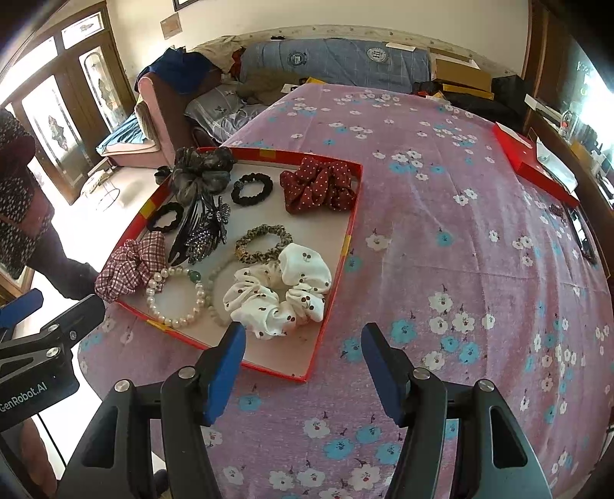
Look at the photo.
[request] in camera coordinates (x right, y down, z forward), what is the position of the white scrunchie? use centimetres.
[reply] [-4.1, 2.9, 17.9]
